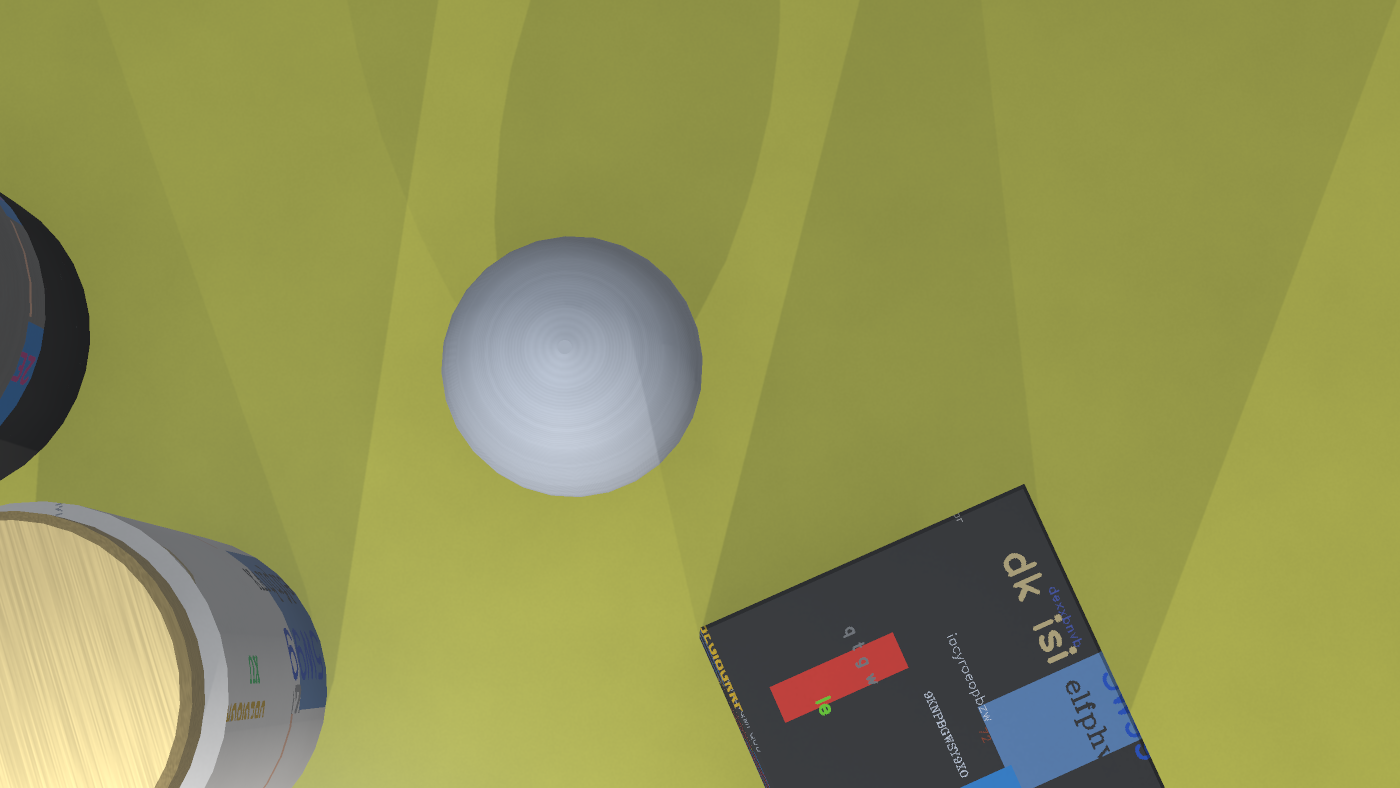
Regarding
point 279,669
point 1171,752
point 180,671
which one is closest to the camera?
point 180,671

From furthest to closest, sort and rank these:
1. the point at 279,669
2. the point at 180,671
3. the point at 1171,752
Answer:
the point at 1171,752 → the point at 279,669 → the point at 180,671

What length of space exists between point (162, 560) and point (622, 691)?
158mm

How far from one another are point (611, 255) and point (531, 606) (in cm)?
10.3

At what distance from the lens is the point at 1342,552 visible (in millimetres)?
568

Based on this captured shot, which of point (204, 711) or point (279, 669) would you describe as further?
point (279, 669)

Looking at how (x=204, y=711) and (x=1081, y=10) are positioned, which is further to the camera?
(x=1081, y=10)

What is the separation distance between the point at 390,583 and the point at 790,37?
0.19m

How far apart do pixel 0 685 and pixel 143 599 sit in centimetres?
3.3

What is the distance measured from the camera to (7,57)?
0.58 metres

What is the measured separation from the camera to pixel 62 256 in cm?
56.8

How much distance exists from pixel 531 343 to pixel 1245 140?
0.699ft

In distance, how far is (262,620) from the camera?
49.3 cm

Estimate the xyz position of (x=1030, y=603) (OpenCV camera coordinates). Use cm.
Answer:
(6.3, 4.0, 40.4)

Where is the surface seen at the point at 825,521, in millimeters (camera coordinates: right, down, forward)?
(34, 34, 569)

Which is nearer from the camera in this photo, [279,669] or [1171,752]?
[279,669]

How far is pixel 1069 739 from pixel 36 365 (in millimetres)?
283

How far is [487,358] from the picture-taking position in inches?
20.20

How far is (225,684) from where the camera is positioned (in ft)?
1.44

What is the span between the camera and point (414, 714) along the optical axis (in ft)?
1.84

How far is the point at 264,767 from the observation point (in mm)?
495

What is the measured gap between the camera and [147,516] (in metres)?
0.57

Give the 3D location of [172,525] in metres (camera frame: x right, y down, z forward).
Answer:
(-0.142, 0.035, 0.568)
